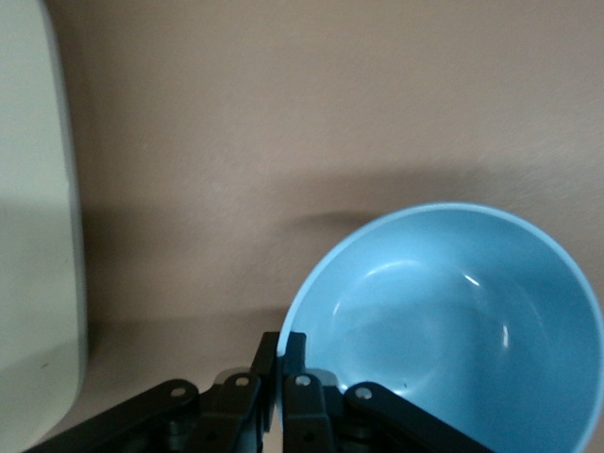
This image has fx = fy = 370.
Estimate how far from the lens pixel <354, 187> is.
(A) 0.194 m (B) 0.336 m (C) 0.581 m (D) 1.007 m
(A) 0.194 m
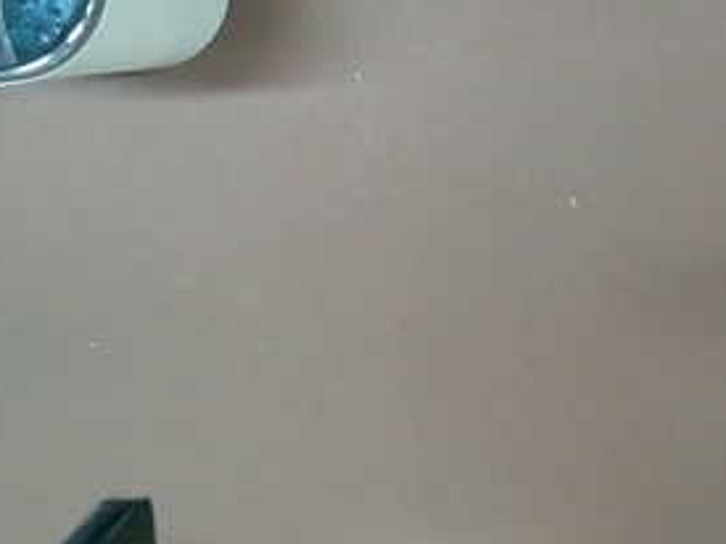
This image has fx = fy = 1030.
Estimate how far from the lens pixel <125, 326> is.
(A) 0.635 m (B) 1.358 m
(A) 0.635 m
